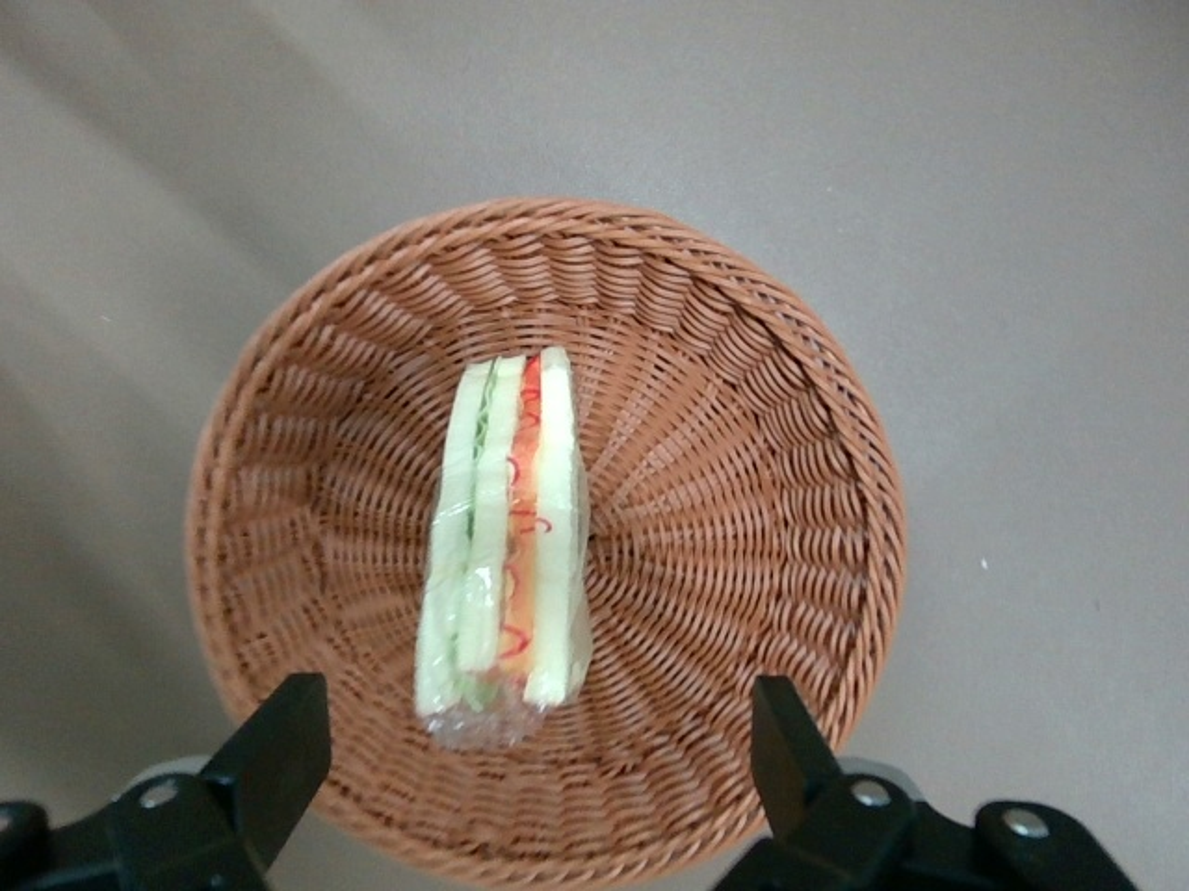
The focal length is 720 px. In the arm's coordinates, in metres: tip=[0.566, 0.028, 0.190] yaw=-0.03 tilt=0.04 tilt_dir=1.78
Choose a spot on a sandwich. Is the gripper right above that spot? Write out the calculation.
Sandwich: at (502, 535)
Going straight down, the gripper lands at: (564, 582)
Offset right in the picture ≈ -0.021 m
Offset up in the picture ≈ 0.013 m
Picture right, in the arm's axes = (cos(yaw), sin(yaw)) = (cos(-0.03), sin(-0.03)) = (1.000, -0.030)
Picture up, in the arm's axes = (-sin(yaw), cos(yaw)) = (0.030, 1.000)
Move = offset right · picture right + offset up · picture up = -0.021 · (1.000, -0.030) + 0.013 · (0.030, 1.000) = (-0.021, 0.014) m
Goal = tip + move = (0.566, 0.028) + (-0.021, 0.014) = (0.545, 0.042) m
Distance to move = √((-0.021)² + 0.014²) = 0.025 m
Lined up (within 0.02 m)? 0.025 ≥ 0.02, so no
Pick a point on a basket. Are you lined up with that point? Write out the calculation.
Basket: at (783, 466)
Going straight down, the gripper lands at: (564, 582)
Offset right in the picture ≈ 0.095 m
Offset up in the picture ≈ 0.025 m
Picture right, in the arm's axes = (cos(yaw), sin(yaw)) = (cos(-0.03), sin(-0.03)) = (1.000, -0.030)
Picture up, in the arm's axes = (-sin(yaw), cos(yaw)) = (0.030, 1.000)
Move = offset right · picture right + offset up · picture up = 0.095 · (1.000, -0.030) + 0.025 · (0.030, 1.000) = (0.096, 0.022) m
Goal = tip + move = (0.566, 0.028) + (0.096, 0.022) = (0.662, 0.050) m
Distance to move = √(0.096² + 0.022²) = 0.098 m
Lined up (within 0.02 m)? 0.098 ≥ 0.02, so no
